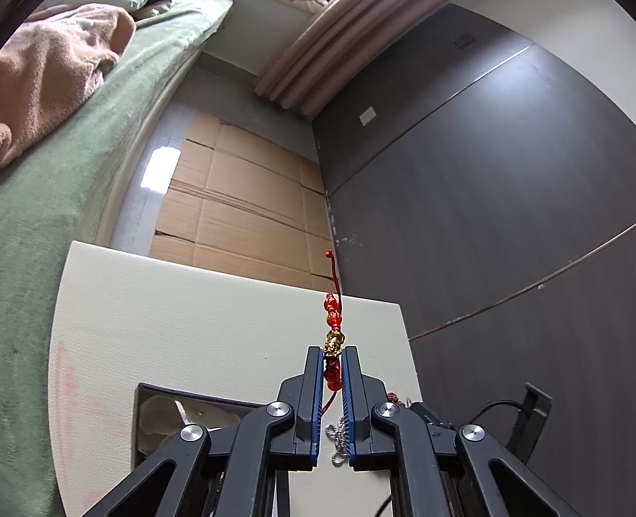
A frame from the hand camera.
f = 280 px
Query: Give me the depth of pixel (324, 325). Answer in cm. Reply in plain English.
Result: The distance from the camera to pixel (324, 325) is 31.2 cm.
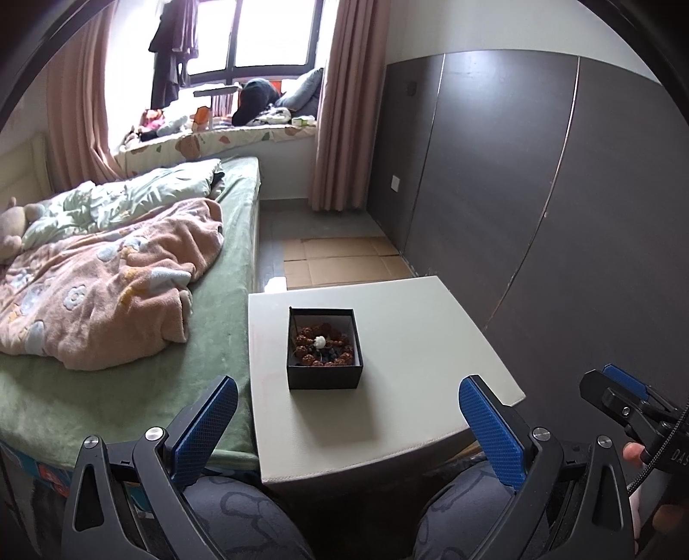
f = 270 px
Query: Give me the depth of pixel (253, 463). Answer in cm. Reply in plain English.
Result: The distance from the camera to pixel (253, 463) is 28.0 cm.
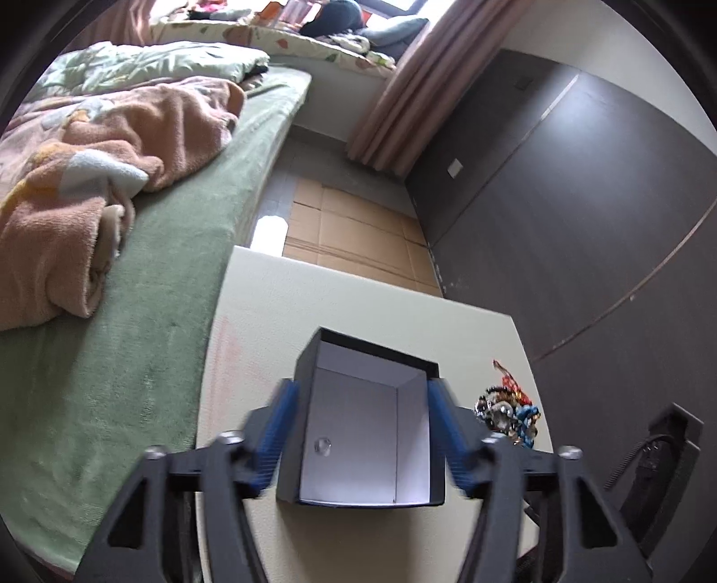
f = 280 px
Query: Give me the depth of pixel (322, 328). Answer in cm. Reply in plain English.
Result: The distance from the camera to pixel (322, 328) is 18.2 cm.
